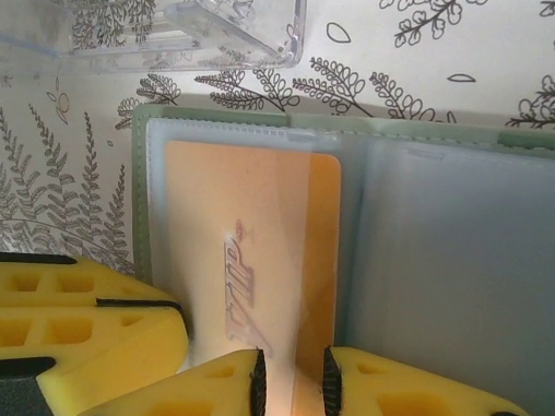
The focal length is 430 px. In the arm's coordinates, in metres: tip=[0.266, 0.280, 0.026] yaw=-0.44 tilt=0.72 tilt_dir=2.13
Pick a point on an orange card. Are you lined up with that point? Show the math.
Orange card: at (267, 216)
Spot straight below the gripper: (307, 360)
Gap right in the image: about -0.010 m
Gap up in the image: about 0.032 m
Image right, in the arm's axes = (cos(yaw), sin(yaw)) = (cos(-0.44), sin(-0.44)) = (0.905, -0.426)
Image up, in the arm's axes = (-sin(yaw), cos(yaw)) = (0.426, 0.905)
Move = gap right * image right + gap up * image up = -0.010 * (0.905, -0.426) + 0.032 * (0.426, 0.905) = (0.005, 0.033) m
Goal = tip + move = (0.266, 0.280) + (0.005, 0.033) = (0.271, 0.313) m
Length of the move = sqrt(0.005^2 + 0.033^2) = 0.033 m
Lined up (within 0.02 m)? 0.033 >= 0.02, so no
